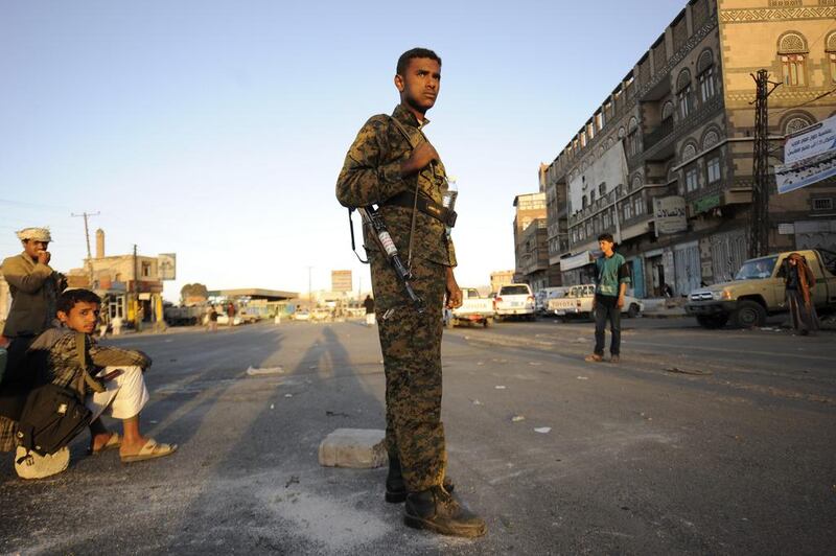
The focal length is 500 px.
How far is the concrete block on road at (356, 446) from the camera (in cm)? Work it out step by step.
Opposite edges: (317, 449), (386, 449)
Physical span ≈ 39.0 cm
Span in pixels = 386 - 317 = 69 px
Distance from the camera = focal length × physical span / span in pixels = 500 × 39.0 / 69 = 282.6 cm
